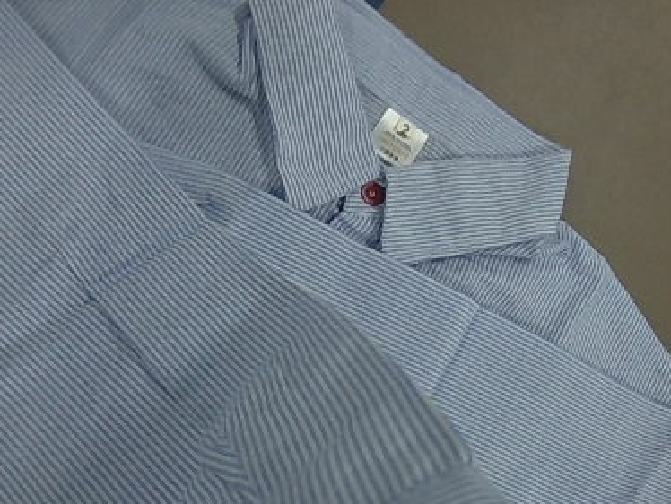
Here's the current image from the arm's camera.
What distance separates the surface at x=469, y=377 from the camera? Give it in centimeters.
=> 42.7 cm
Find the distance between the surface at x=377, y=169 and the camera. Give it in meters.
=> 0.424 m
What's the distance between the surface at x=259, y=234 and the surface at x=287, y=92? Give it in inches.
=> 2.8 in
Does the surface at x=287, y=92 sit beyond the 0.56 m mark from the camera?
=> No
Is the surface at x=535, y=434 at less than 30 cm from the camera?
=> No
